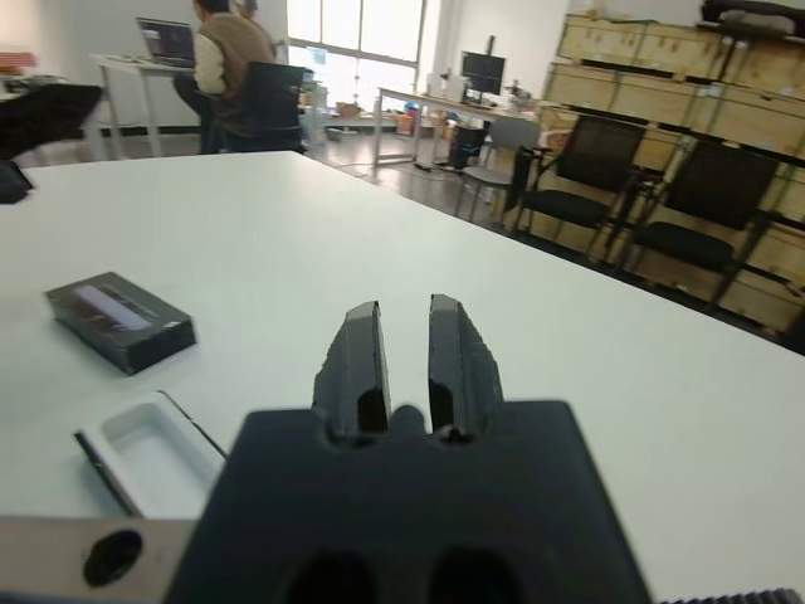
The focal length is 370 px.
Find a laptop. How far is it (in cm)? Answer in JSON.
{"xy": [169, 40], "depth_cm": 236.7}
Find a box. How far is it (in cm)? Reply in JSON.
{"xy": [135, 330], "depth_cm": 27.3}
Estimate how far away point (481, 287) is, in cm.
46.6
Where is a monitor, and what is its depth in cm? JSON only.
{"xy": [482, 69], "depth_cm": 338.7}
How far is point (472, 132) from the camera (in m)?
3.47
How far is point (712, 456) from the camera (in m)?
0.29
